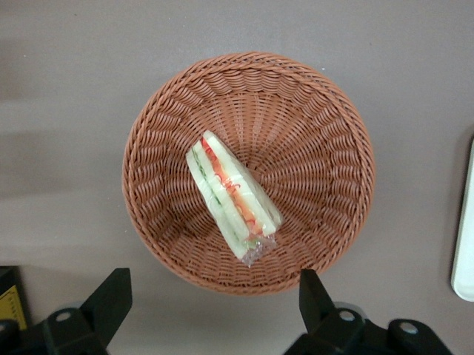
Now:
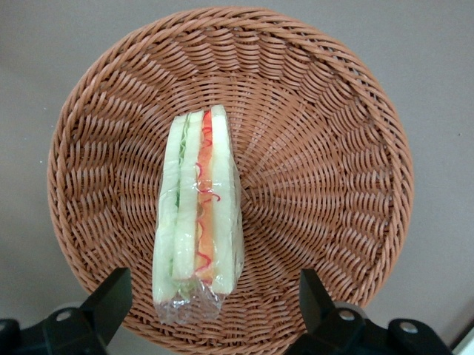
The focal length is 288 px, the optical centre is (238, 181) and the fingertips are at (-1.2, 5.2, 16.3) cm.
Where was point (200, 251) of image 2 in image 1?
[246, 219]
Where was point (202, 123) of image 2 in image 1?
[204, 148]
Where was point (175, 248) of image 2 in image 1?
[232, 225]
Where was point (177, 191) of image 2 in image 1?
[214, 196]
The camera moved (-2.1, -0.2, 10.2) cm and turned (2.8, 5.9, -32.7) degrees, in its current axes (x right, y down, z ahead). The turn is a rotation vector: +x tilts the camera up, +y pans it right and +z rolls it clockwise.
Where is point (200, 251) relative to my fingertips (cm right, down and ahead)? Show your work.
In image 1: (246, 219)
Lens distortion: small
With the camera's turn undone = (246, 219) rotated by (-2.8, -5.9, 32.7) degrees = (192, 223)
Shift in y = 223 - 251 = -28 px
Pixels from centre = 223 - 181 = 42 px
Depth = (focal length * move down - pixels from centre * move ahead) / shift = (288 * (-0.2) - 42 * 10.2) / (-28) = (-57.6 - 428.4) / (-28) = -486 / (-28) = 17.4 cm
Right of the camera = (x - centre x) * depth / focal length = (200 - 238) * 17.4 / 288 = -2.3 cm
Down from the camera = (y - centre y) * depth / focal length = (251 - 181) * 17.4 / 288 = 4.2 cm
From the fingertips = (right, down, depth) - fingertips = (-2.3, 4.2, 17.4) - (-1.2, 5.2, 16.3) = (-1.1, -1.0, 1.1) cm
Would the fingertips close on that exact spot? maybe
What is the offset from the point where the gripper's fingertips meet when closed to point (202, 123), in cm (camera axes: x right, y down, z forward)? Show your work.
In image 1: (204, 148)
Lens distortion: small
With the camera's turn undone = (204, 148) rotated by (-2.8, -5.9, 32.7) degrees = (195, 140)
Shift in y = 140 - 123 = 17 px
Pixels from centre = 140 - 181 = -41 px
Depth = (focal length * move down - pixels from centre * move ahead) / shift = (288 * (-0.2) - (-41) * 10.2) / 17 = (-57.6 - (-418.2)) / 17 = 360.6 / 17 = 21.2 cm
Right of the camera = (x - centre x) * depth / focal length = (202 - 238) * 21.2 / 288 = -2.6 cm
Down from the camera = (y - centre y) * depth / focal length = (123 - 181) * 21.2 / 288 = -4.3 cm
From the fingertips = (right, down, depth) - fingertips = (-2.6, -4.3, 21.2) - (-1.2, 5.2, 16.3) = (-1.4, -9.5, 4.9) cm
Would the fingertips close on that exact spot? no
